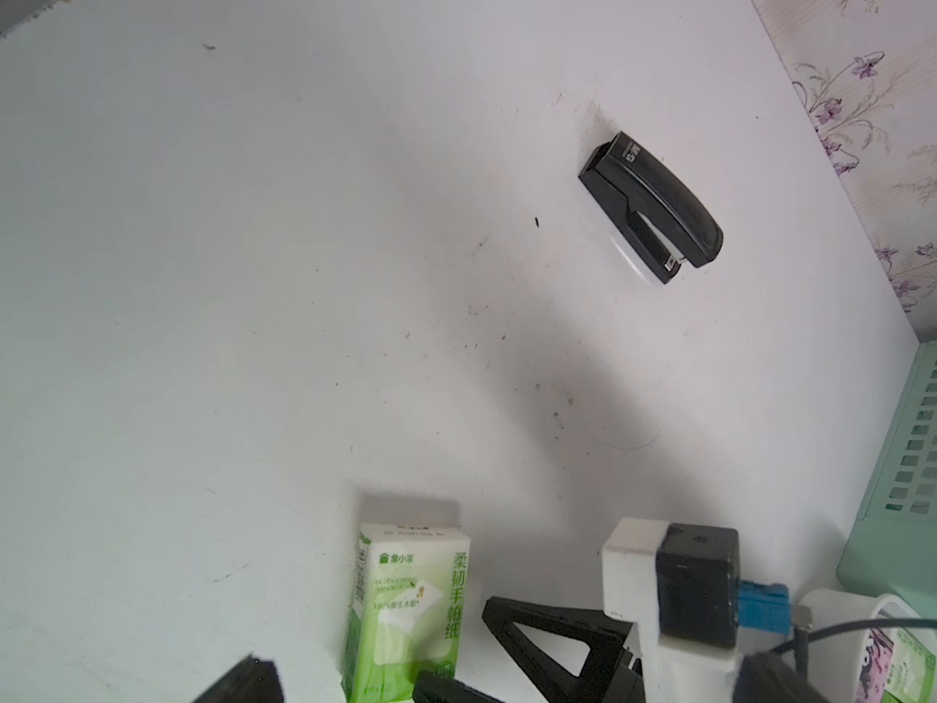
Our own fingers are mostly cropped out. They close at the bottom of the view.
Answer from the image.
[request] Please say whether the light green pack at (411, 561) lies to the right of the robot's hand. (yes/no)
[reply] No.
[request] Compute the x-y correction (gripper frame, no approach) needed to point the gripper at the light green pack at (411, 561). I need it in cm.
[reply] It's 4.7 cm left and 8.0 cm down in the gripper's frame.
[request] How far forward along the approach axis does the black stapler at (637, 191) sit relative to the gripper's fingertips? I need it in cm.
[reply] That'd be 27.9 cm.
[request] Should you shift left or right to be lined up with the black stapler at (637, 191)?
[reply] The answer is right.
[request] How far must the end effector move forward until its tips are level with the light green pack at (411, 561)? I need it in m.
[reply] Around 0.114 m forward.
